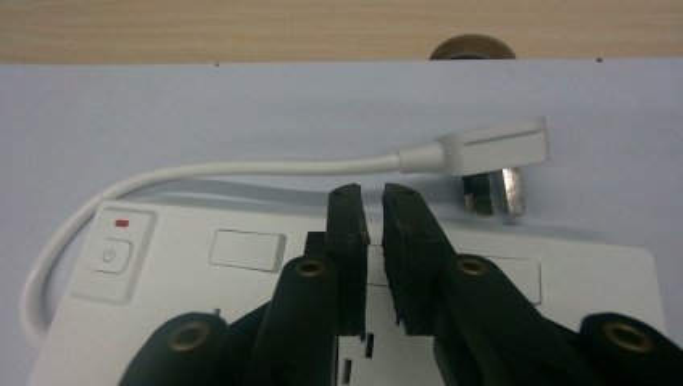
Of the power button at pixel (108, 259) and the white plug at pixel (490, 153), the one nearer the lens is the white plug.
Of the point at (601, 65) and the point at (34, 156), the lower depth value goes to the point at (601, 65).
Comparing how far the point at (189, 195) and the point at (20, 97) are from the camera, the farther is the point at (20, 97).
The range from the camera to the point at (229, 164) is 156 mm.
